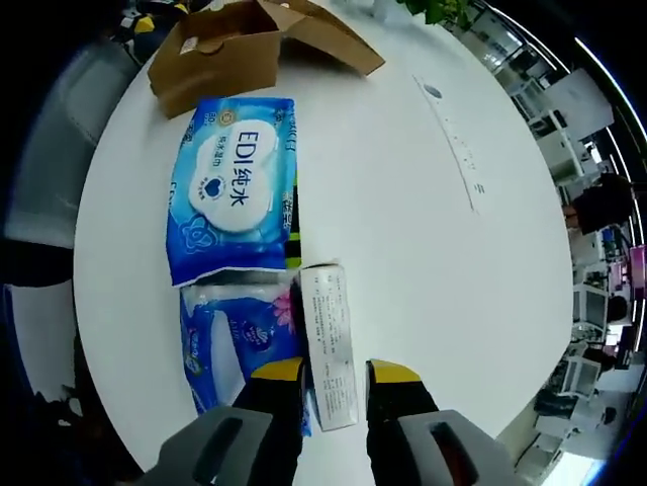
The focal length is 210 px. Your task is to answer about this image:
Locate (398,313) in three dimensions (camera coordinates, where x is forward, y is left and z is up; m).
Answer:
(0.203, -0.065, -0.054)

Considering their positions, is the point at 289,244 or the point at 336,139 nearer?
the point at 289,244

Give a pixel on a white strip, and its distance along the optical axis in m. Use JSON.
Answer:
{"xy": [455, 142], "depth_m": 0.265}

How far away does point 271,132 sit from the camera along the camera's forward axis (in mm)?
163

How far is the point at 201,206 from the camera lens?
14.4cm

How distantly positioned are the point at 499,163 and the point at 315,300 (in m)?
0.435

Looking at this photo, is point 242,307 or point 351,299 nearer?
point 242,307

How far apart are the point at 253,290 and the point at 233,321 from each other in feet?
0.082

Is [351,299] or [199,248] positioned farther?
[351,299]

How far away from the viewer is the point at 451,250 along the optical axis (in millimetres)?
229

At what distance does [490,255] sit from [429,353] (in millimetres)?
168

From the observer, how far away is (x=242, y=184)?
153 mm

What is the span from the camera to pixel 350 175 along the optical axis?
21.0 cm

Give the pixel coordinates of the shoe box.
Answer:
(217, 56)

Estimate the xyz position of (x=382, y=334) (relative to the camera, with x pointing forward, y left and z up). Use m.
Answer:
(0.196, -0.048, -0.073)

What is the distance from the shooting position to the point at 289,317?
0.136 metres

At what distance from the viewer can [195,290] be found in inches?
5.10

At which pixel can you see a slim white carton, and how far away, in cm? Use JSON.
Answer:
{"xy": [329, 339], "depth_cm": 12.4}

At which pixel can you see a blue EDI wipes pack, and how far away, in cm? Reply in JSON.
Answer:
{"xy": [233, 203], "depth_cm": 15.0}

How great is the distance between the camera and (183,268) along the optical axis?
13.5cm

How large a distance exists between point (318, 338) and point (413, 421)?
7.8 centimetres
